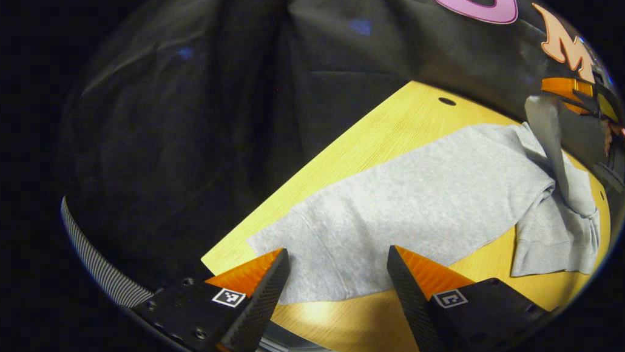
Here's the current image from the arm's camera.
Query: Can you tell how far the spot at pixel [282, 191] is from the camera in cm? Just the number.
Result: 22.0
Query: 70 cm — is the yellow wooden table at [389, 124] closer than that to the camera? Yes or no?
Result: yes
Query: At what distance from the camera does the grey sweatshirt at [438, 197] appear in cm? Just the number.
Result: 18.8
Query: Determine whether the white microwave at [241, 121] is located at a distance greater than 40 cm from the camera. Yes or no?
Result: not found
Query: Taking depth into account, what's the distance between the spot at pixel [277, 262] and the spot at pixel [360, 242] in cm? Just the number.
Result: 7.9
